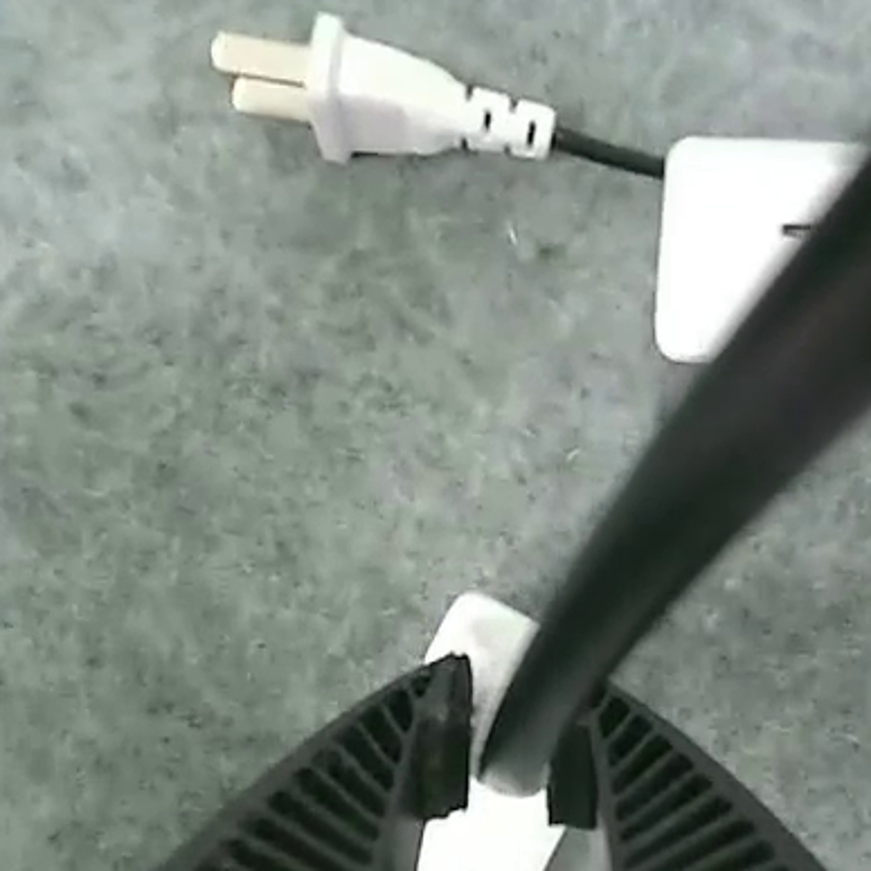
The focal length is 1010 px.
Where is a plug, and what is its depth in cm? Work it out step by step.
Pixel: (370, 100)
Opposite edges: (357, 153), (400, 51)
Span in pixels = √((400 - 357)² + (153 - 51)²) = 111 px
Actual span ≈ 1.8 cm
Depth = focal length · actual span / span in pixels = 1010 · 1.8 / 111 = 16.4 cm
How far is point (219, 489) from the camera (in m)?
0.172
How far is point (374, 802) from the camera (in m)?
0.102
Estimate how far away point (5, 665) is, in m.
0.173
